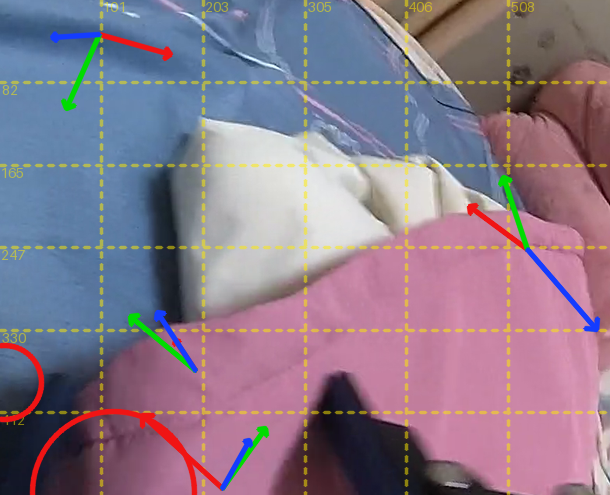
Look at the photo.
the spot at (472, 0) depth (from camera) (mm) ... 988
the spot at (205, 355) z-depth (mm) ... 109
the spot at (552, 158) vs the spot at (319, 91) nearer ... spot at (319, 91)
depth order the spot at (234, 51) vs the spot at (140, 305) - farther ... spot at (234, 51)
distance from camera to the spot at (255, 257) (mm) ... 178
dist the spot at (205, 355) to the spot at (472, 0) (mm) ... 1156
